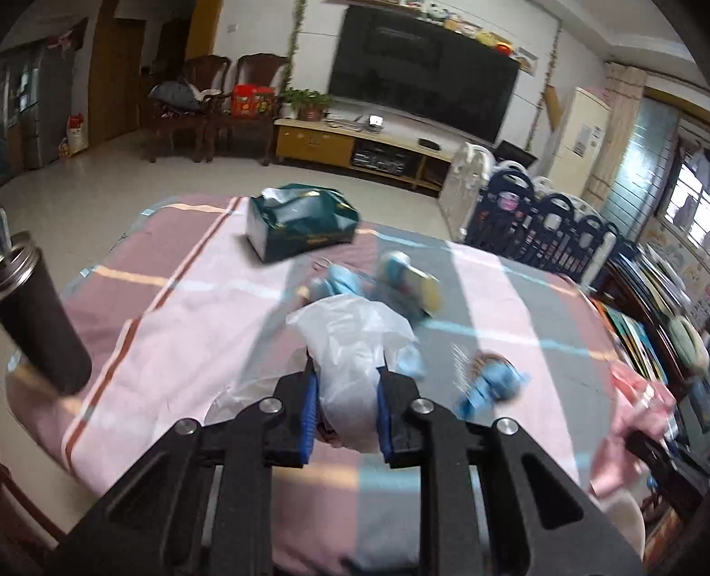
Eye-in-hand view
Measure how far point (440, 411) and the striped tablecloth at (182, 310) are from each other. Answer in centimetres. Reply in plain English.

Measured in 3D, the distance from point (440, 411) to the striped tablecloth at (182, 310) is 30.2 centimetres.

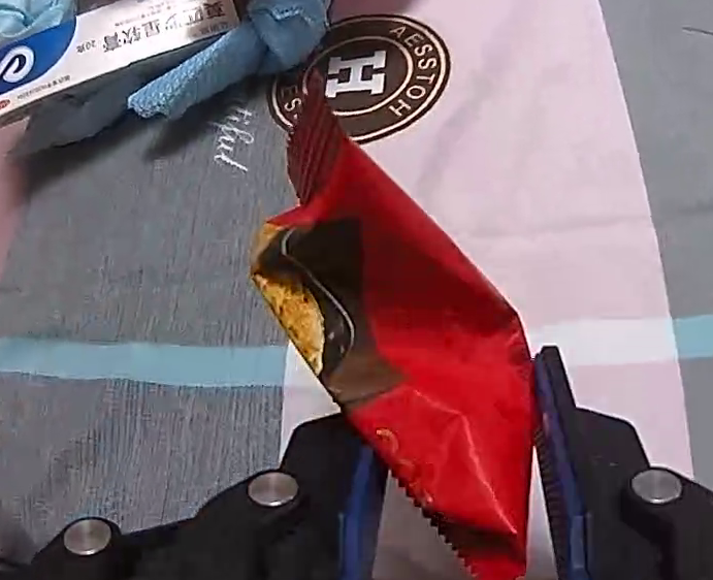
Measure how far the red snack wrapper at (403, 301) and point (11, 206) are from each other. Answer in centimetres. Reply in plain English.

Measured in 3D, the distance from the red snack wrapper at (403, 301) to point (11, 206) is 26.2 centimetres.

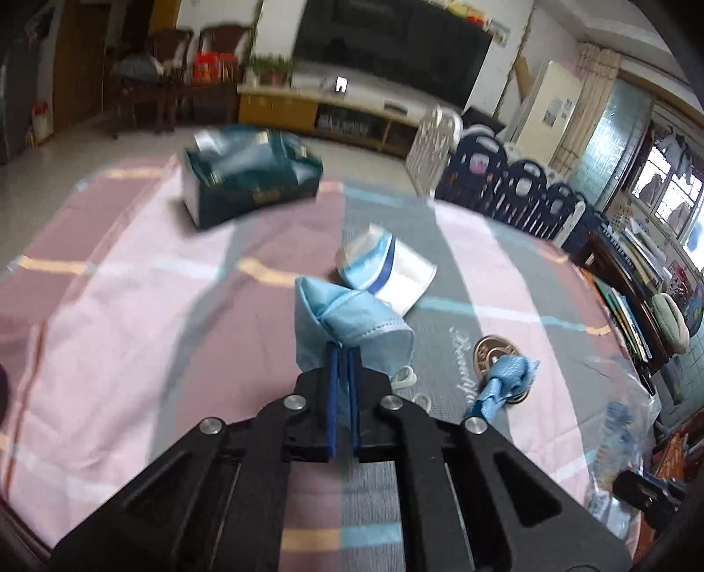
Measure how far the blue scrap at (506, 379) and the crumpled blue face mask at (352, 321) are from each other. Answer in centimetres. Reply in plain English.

Measured in 3D, the distance from the blue scrap at (506, 379) to the crumpled blue face mask at (352, 321) is 16.5 centimetres.

